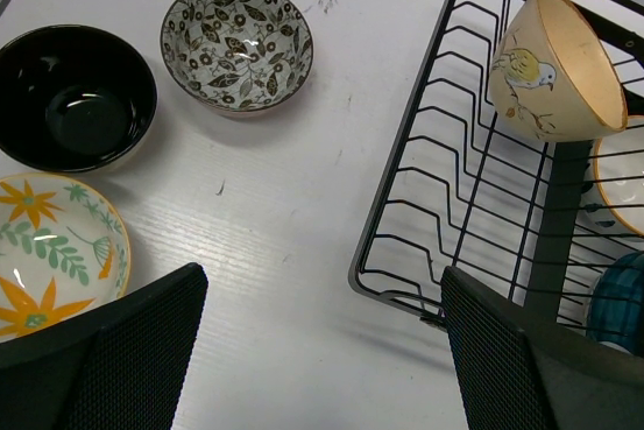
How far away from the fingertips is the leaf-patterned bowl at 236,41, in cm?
31.8 centimetres in a straight line.
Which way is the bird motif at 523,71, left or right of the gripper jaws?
From what I can see, right.
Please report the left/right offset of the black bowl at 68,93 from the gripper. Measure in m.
Estimate: 0.209 metres to the left.
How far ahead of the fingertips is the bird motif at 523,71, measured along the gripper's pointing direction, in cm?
18.5 centimetres in the pointing direction.
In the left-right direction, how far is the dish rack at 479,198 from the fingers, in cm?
Roughly 13.6 centimetres to the right for the dish rack at 479,198.
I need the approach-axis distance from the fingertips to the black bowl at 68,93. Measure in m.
0.216 metres forward.
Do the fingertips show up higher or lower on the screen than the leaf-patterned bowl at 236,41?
In the shot, the fingertips appear lower than the leaf-patterned bowl at 236,41.
